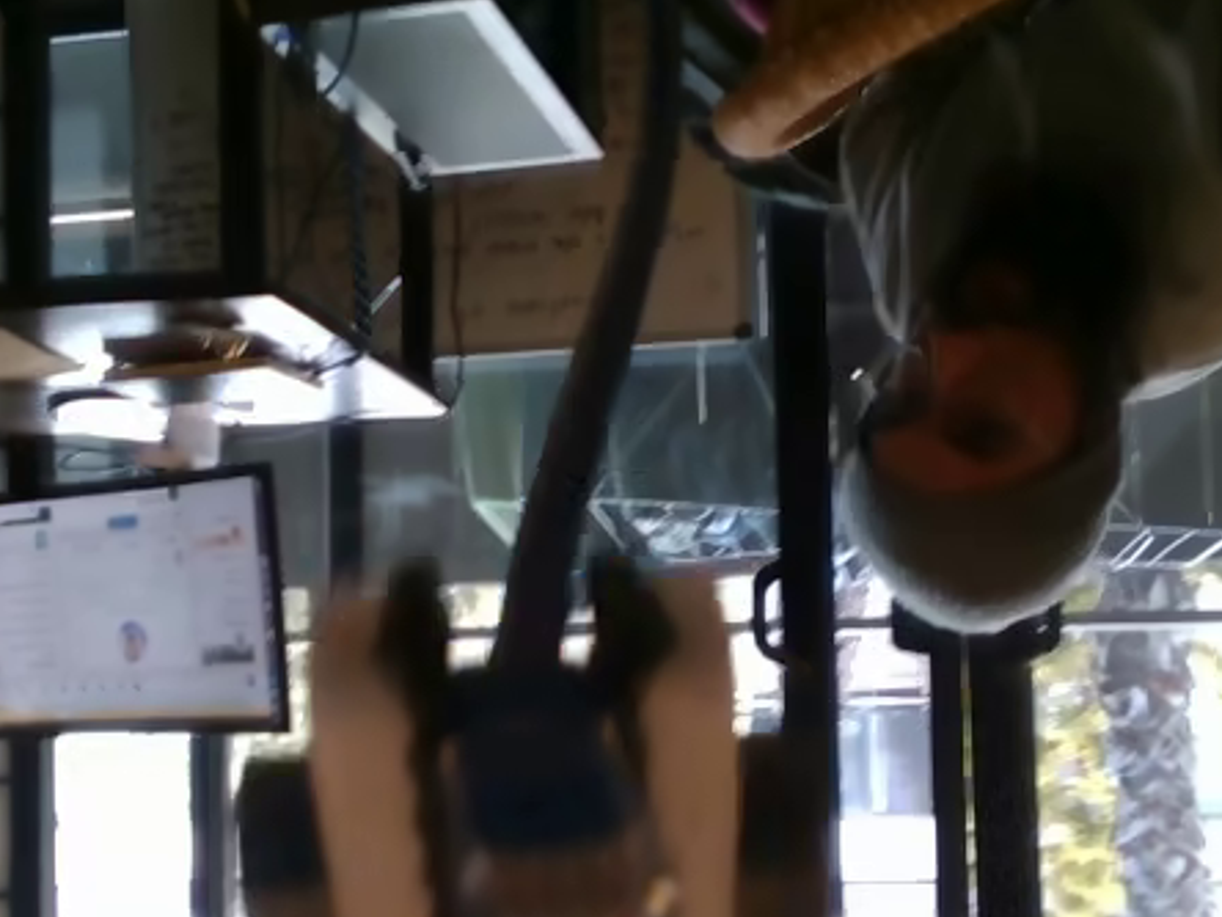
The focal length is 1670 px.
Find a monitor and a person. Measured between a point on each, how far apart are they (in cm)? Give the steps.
Monitor: pixel (122, 604), depth ≈ 211.6 cm
Person: pixel (1102, 205), depth ≈ 118.8 cm
Offset across the image ≈ 98.9 cm
Depth offset = 211.6 - 118.8 = 92.8 cm
Distance = √(offset across the image² + depth offset²) = √(98.9² + 92.8²) = 135.6 cm
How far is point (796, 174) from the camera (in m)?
1.769
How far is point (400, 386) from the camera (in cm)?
206.4
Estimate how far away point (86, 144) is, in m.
2.453
